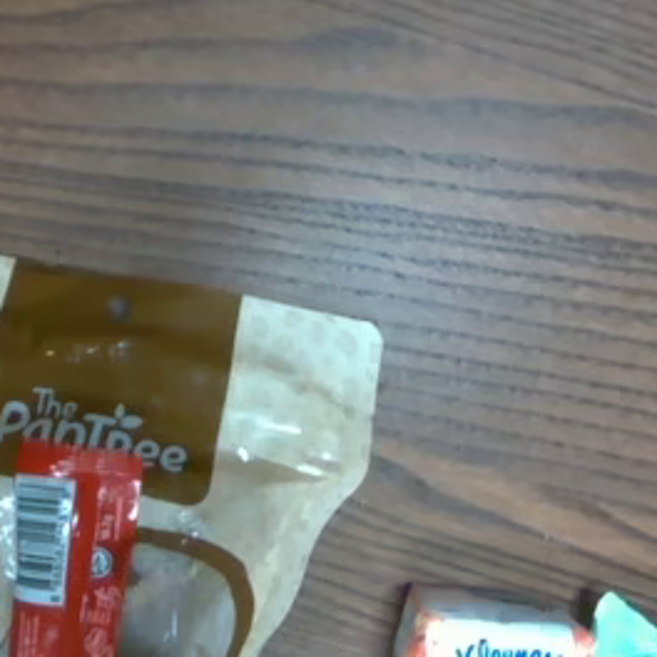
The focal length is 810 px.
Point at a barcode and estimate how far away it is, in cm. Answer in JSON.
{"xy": [41, 491], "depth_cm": 21.2}
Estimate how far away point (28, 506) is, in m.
0.212
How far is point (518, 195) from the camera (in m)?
0.247
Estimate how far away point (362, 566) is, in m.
0.248
